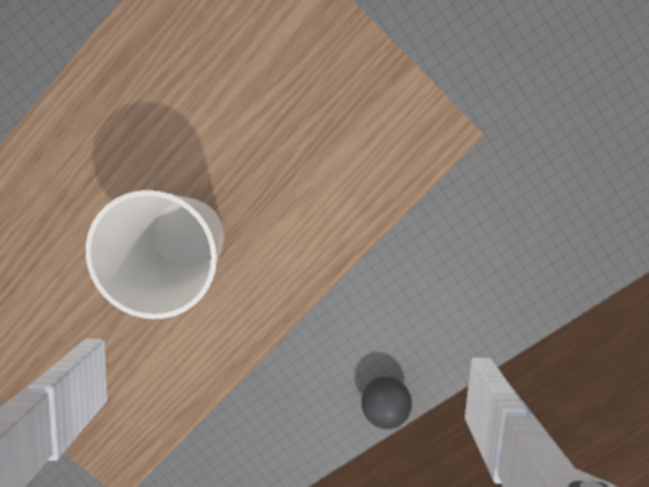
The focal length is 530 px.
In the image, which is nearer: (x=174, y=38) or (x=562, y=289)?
(x=174, y=38)

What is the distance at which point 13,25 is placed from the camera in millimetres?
410

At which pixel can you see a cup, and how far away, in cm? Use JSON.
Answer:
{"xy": [154, 253], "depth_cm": 42.7}

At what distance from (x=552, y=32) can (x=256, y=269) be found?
0.982 ft

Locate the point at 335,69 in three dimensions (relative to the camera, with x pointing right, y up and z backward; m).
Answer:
(0.008, 0.137, -0.413)

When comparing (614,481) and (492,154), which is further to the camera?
(614,481)

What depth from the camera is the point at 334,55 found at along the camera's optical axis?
41.1cm

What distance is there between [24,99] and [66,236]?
113mm

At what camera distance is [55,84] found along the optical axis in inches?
16.40

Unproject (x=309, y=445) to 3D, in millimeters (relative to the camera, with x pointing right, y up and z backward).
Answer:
(-13, -180, -469)

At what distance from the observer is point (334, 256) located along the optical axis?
1.440 feet

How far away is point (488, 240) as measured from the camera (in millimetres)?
436

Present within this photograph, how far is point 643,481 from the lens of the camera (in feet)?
1.931

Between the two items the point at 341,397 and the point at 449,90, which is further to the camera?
the point at 341,397

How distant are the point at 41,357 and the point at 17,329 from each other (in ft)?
0.102

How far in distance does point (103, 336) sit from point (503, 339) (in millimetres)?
343

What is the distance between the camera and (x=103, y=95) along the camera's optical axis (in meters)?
0.418

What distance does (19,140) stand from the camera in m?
0.424

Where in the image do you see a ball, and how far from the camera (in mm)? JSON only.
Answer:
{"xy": [387, 402], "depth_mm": 418}
